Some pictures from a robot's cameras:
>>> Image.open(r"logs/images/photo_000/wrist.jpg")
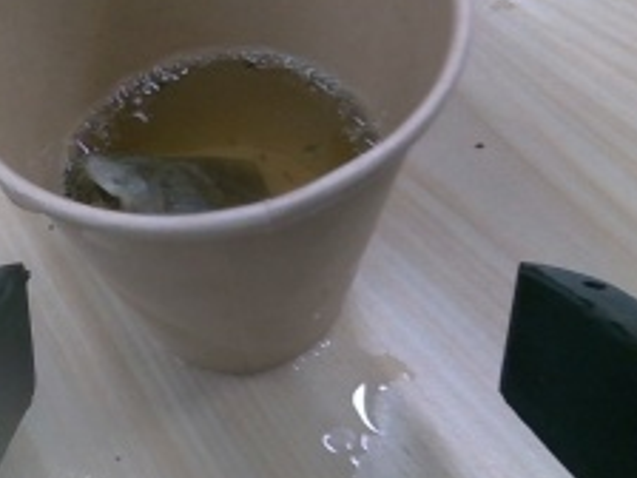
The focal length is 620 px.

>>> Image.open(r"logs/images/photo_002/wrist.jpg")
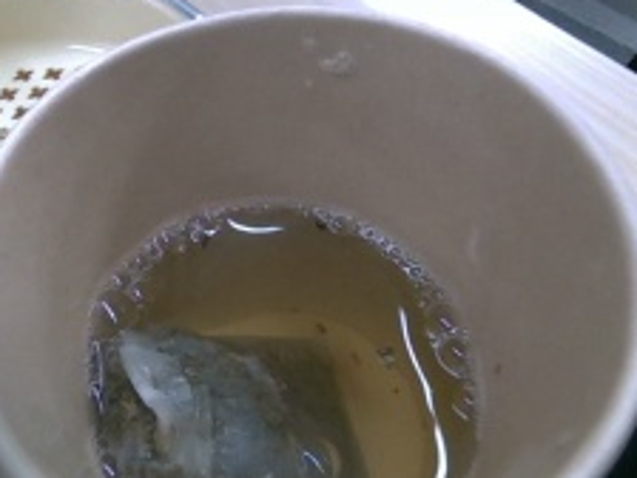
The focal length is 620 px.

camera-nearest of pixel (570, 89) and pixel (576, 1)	Pixel (570, 89)
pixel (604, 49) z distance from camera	154 cm
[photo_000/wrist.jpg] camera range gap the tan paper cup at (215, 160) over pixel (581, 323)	3 cm
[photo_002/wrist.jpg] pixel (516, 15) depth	45 cm
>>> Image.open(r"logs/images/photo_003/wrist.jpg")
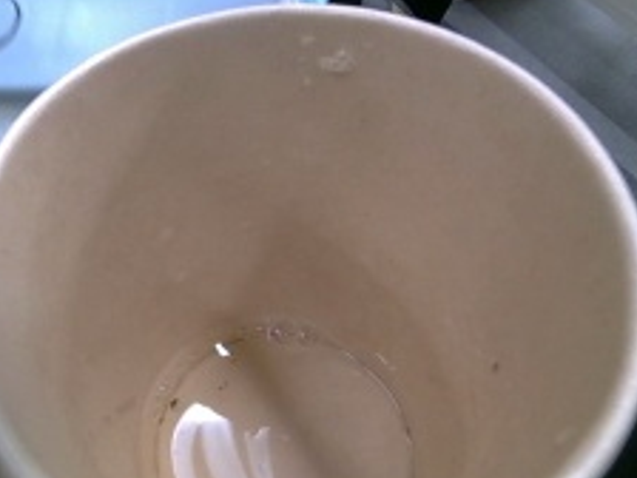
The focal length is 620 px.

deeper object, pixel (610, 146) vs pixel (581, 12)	Pixel (581, 12)
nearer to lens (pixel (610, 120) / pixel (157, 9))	Pixel (157, 9)
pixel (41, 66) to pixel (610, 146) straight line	172 cm
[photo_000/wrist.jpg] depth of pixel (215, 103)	13 cm
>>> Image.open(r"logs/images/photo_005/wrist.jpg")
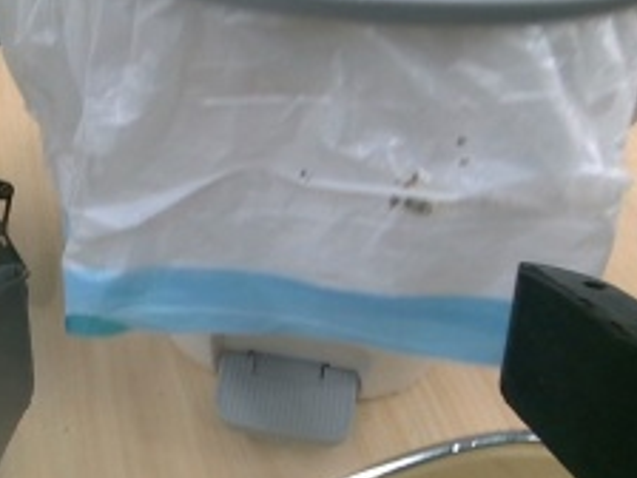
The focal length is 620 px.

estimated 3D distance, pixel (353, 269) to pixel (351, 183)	2 cm
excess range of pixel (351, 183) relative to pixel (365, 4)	2 cm
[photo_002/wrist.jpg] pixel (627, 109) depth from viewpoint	40 cm
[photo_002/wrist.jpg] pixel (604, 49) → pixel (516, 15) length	123 cm
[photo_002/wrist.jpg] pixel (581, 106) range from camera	40 cm
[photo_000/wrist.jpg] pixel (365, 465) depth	13 cm
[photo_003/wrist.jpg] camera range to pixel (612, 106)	178 cm
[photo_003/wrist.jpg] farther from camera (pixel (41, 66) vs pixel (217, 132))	Pixel (41, 66)
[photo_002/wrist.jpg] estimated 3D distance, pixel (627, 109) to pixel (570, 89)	3 cm
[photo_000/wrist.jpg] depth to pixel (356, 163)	7 cm
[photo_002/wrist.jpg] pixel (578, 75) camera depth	41 cm
